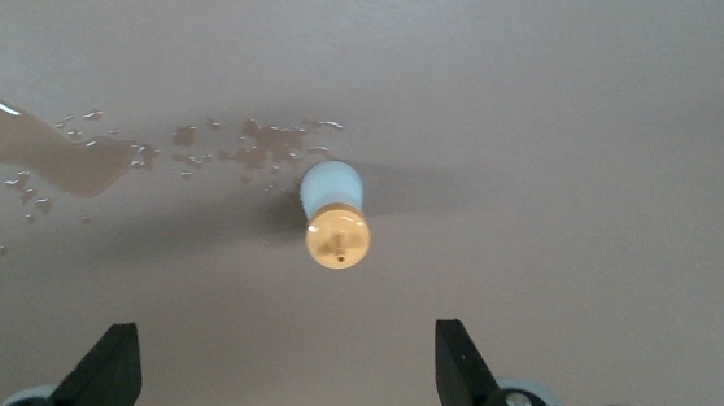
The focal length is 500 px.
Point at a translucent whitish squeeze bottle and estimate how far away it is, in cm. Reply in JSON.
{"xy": [337, 236], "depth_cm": 41.4}
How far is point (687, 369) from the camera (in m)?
0.629
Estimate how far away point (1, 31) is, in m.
0.540
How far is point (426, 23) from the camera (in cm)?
54.7
